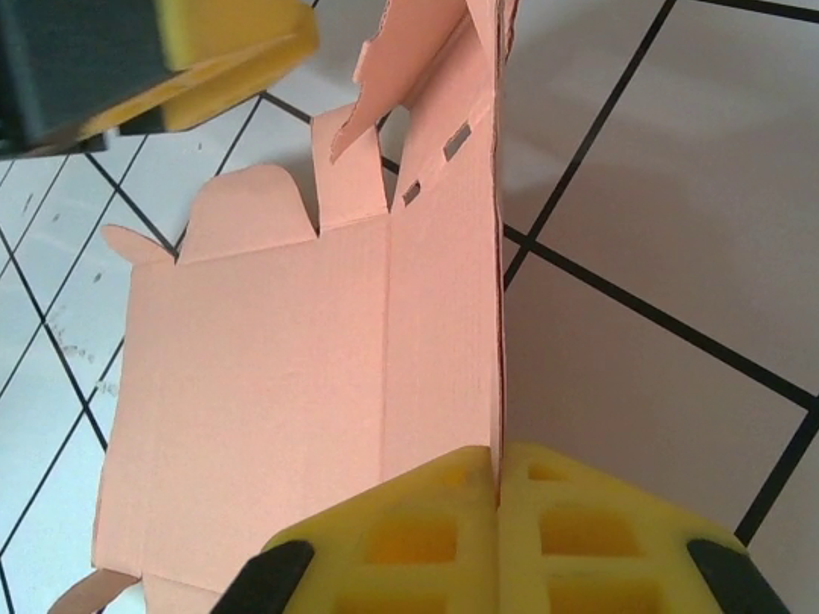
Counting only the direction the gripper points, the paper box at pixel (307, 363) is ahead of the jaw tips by 11.2cm.
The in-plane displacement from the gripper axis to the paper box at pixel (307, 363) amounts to 6.7cm left and 6.1cm down.
